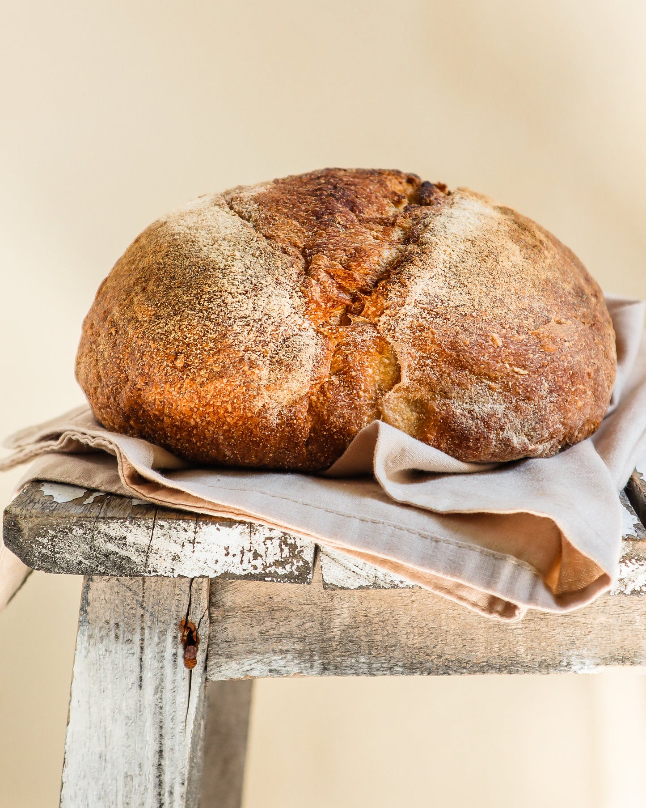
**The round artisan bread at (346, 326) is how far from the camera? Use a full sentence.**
The distance from the camera to the round artisan bread at (346, 326) is 46.9 centimetres.

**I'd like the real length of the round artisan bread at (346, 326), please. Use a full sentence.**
The estimate for the length of the round artisan bread at (346, 326) is 22.0 centimetres.

